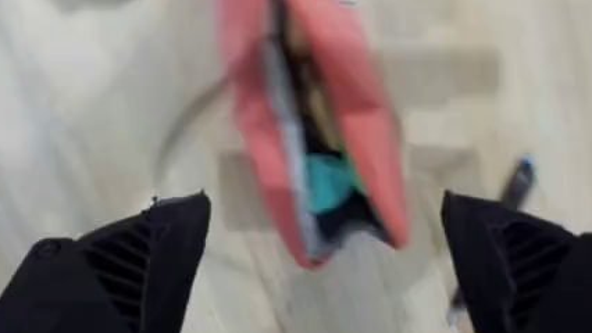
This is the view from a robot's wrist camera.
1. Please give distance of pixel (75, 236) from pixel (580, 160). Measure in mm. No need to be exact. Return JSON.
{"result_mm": 385}
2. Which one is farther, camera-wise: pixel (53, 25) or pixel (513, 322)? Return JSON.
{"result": "pixel (53, 25)"}
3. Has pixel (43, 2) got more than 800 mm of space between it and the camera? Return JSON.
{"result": false}
